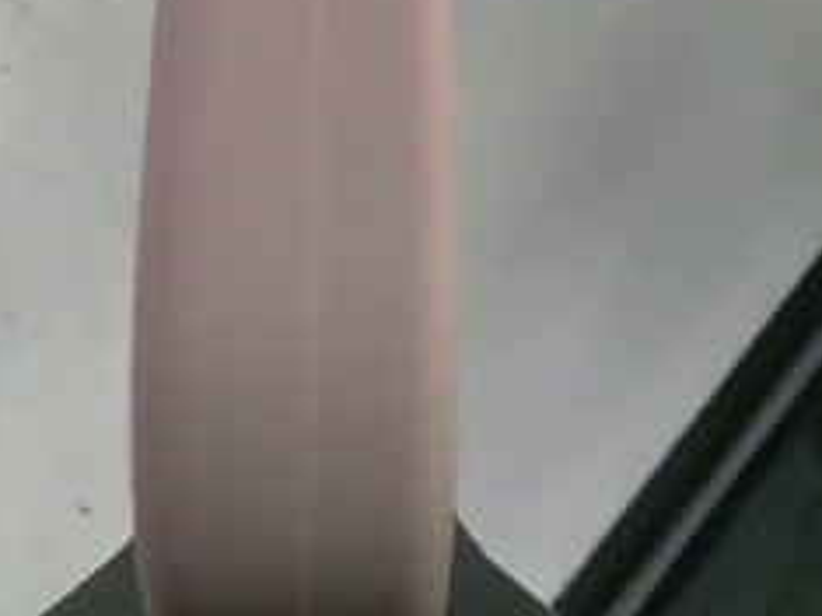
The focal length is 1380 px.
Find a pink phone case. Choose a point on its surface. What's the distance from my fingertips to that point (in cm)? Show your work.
Where the fingertips would meet: pixel (310, 463), depth ≈ 14.9 cm
Pink phone case: pixel (299, 211), depth ≈ 5.7 cm
Forward = object depth - fingertip depth = 5.7 - 14.9 = -9.2 cm
Right of the fingertips ≈ 0.1 cm
Down from the fingertips ≈ -2.1 cm
Distance = √(forward² + right² + down²) = √((-9.2)² + 0.1² + (-2.1)²) = 9.4 cm
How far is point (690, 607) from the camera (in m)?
0.446
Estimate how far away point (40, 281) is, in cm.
31.7
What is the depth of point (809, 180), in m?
0.477
